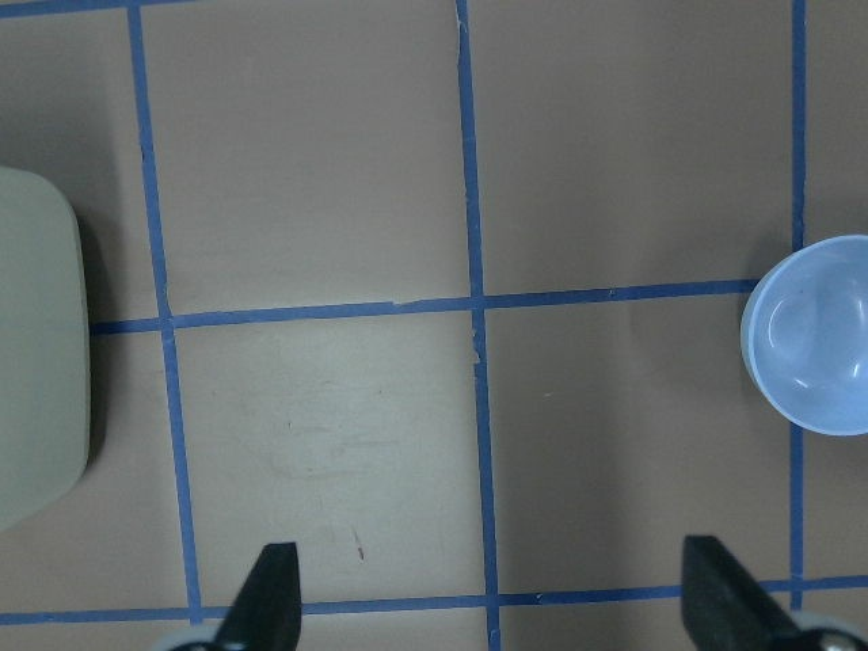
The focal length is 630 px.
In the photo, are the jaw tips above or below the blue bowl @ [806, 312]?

below

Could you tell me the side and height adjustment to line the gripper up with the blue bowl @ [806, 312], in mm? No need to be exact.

right 261 millimeters, up 33 millimeters

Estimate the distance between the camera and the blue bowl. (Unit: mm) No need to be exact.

471 millimeters

